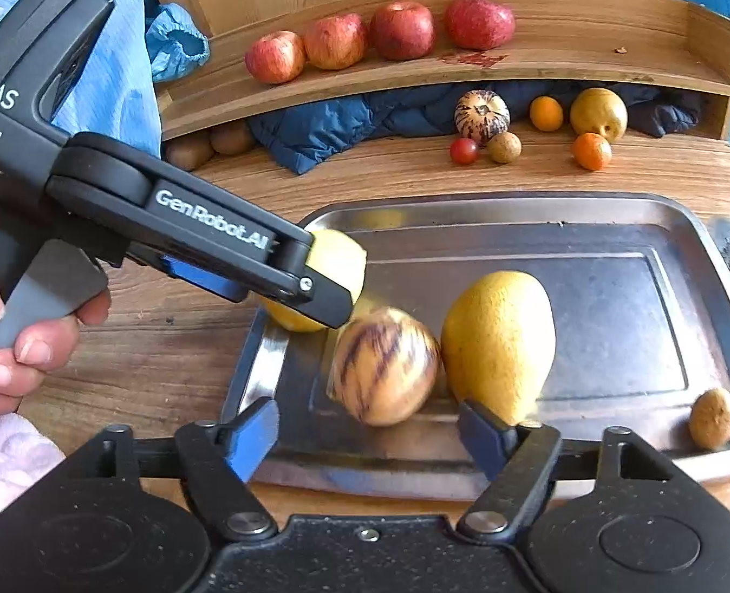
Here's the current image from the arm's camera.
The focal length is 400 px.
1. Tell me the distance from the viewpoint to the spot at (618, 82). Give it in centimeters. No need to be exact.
30 centimeters.
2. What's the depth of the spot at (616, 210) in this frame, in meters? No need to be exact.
0.25 meters.
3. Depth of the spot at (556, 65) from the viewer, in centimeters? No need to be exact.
30 centimeters.
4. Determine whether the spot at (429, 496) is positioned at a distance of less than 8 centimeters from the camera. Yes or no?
No.
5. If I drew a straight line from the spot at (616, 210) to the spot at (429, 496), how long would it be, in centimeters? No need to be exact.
23 centimeters.
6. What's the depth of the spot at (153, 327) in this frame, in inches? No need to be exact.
11 inches.
